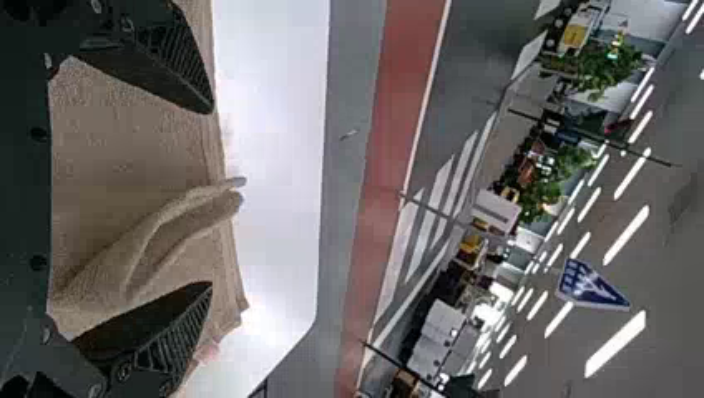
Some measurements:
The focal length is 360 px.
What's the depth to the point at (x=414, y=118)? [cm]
302 centimetres
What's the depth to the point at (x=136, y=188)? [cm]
27 centimetres
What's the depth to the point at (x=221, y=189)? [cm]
33 centimetres
